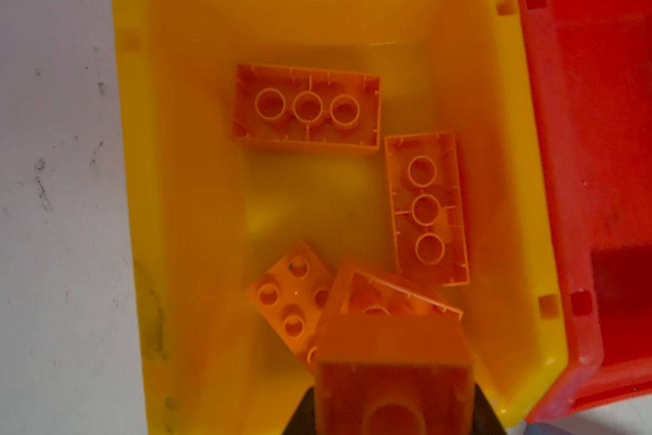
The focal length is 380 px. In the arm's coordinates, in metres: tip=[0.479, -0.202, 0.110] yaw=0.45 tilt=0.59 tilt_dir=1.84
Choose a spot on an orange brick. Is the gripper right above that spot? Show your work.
Orange brick: pixel (307, 110)
Going straight down, the gripper lands at: (384, 410)
Gap right in the image ≈ -0.026 m
Gap up in the image ≈ 0.094 m
Image right, in the arm's axes = (cos(yaw), sin(yaw)) = (cos(0.45), sin(0.45)) = (0.900, 0.435)
Image up, in the arm's axes = (-sin(yaw), cos(yaw)) = (-0.435, 0.900)
Move = gap right × image right + gap up × image up = -0.026 × (0.900, 0.435) + 0.094 × (-0.435, 0.900) = (-0.064, 0.073) m
New position = tip + move = (0.479, -0.202) + (-0.064, 0.073) = (0.415, -0.129) m
Length of the move = √((-0.064)² + 0.073²) = 0.097 m
Lined up (within 0.02 m)? 0.097 ≥ 0.02, so no
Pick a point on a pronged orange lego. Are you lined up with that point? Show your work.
Pronged orange lego: pixel (395, 365)
Going straight down, the gripper lands at: (384, 410)
Gap right in the image ≈ -0.001 m
Gap up in the image ≈ 0.018 m
Image right, in the arm's axes = (cos(yaw), sin(yaw)) = (cos(0.45), sin(0.45)) = (0.900, 0.435)
Image up, in the arm's axes = (-sin(yaw), cos(yaw)) = (-0.435, 0.900)
Move = gap right × image right + gap up × image up = -0.001 × (0.900, 0.435) + 0.018 × (-0.435, 0.900) = (-0.009, 0.016) m
New position = tip + move = (0.479, -0.202) + (-0.009, 0.016) = (0.470, -0.186) m
Length of the move = √((-0.009)² + 0.016²) = 0.018 m
Lined up (within 0.02 m)? 0.018 < 0.02, so yes
